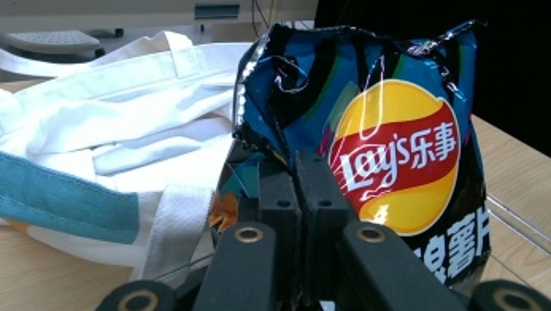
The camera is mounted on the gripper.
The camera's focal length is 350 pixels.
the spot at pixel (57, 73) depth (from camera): 42.4 centimetres.
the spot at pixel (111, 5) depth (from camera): 125.2 centimetres.
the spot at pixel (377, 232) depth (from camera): 7.5 centimetres.
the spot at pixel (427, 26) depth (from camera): 134.5 centimetres.
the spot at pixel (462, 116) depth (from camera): 15.2 centimetres.
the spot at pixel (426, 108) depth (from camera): 14.1 centimetres.
